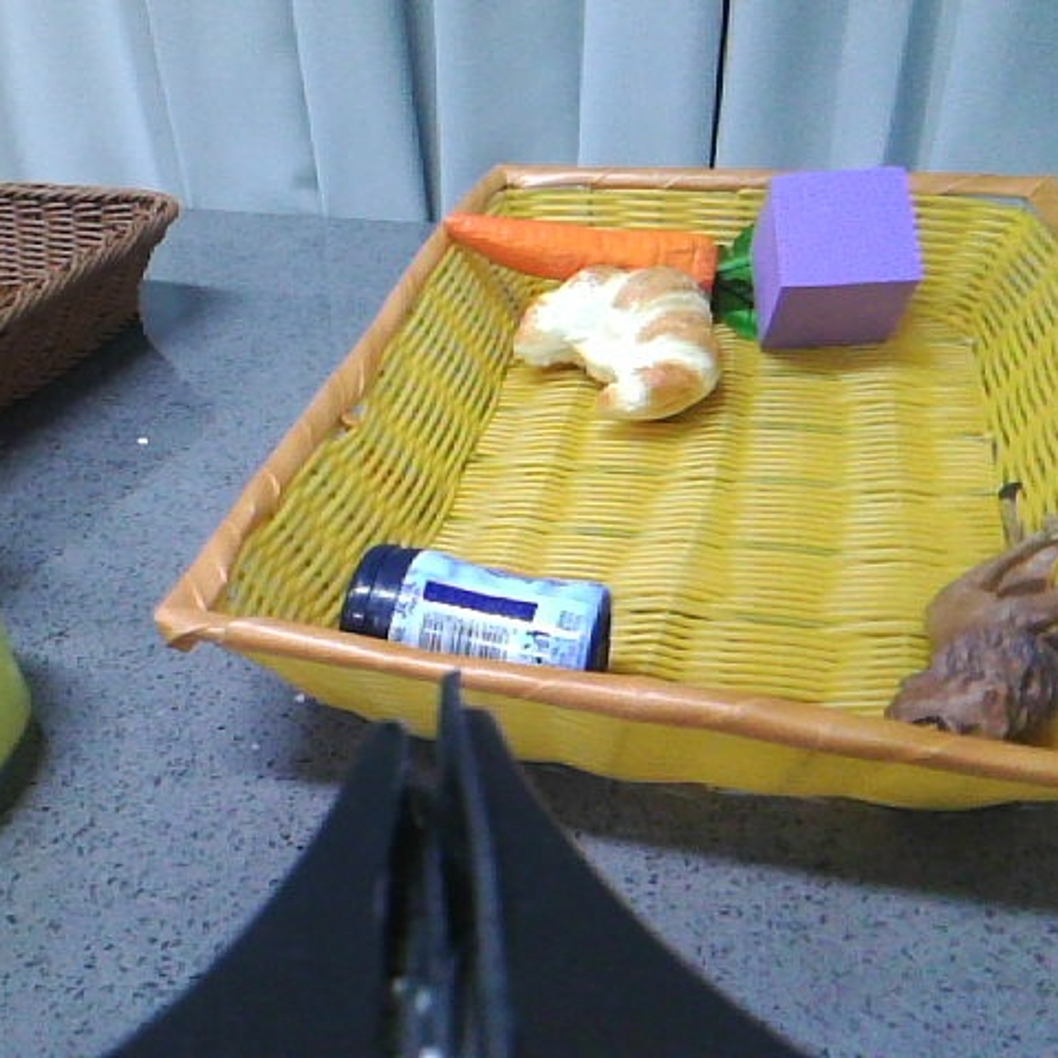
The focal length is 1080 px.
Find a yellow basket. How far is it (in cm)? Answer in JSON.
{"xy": [774, 530], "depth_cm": 42.2}
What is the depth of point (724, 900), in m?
0.297
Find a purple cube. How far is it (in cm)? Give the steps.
Pixel: (838, 265)
Opposite edges: (831, 172), (841, 342)
Size in pixels = √((841 − 831)² + (342 − 172)²) = 170 px
Actual size ≈ 7.7 cm
Distance = focal length × actual size / size in pixels = 1080 × 7.7 / 170 = 48.9 cm
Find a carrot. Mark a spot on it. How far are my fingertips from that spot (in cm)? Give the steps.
Where the fingertips would meet: pixel (439, 801), depth ≈ 11.7 cm
Carrot: pixel (538, 247), depth ≈ 52.9 cm
Ahead = object depth − fingertip depth = 52.9 − 11.7 = 41.2 cm
Right of the fingertips ≈ 5.9 cm
Down from the fingertips ≈ -15.6 cm
Distance = √(ahead² + right² + down²) = √(41.2² + 5.9² + (-15.6)²) = 44.4 cm
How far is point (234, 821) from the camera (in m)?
0.330
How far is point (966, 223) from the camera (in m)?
0.537
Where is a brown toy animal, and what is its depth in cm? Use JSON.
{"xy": [995, 682], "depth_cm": 29.5}
